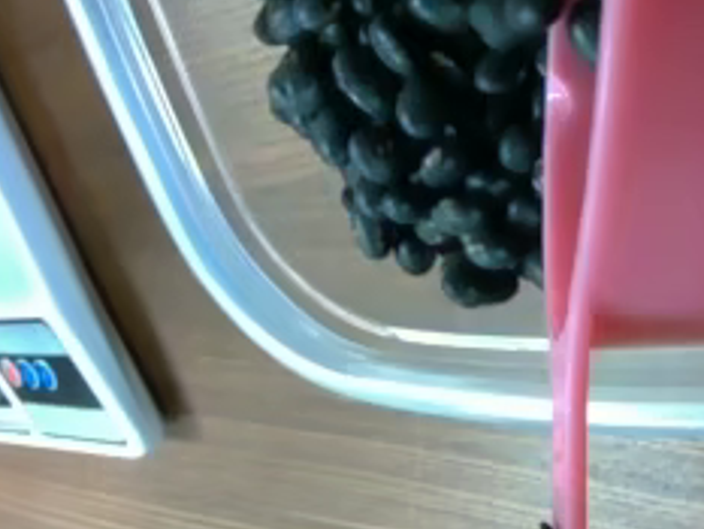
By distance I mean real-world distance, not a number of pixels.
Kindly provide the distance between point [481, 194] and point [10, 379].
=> ~29.9 cm.
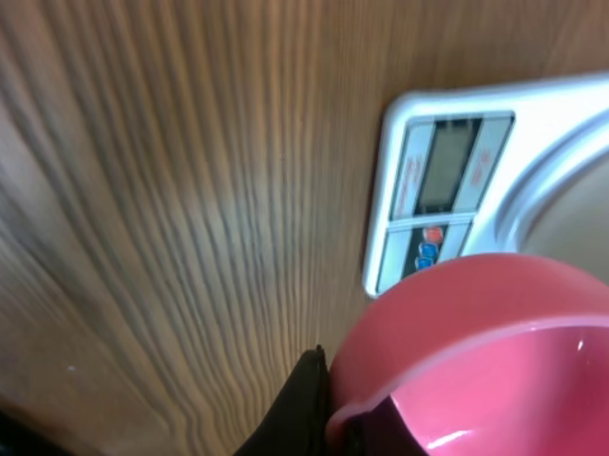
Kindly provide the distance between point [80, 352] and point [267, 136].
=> ~19.7 cm.
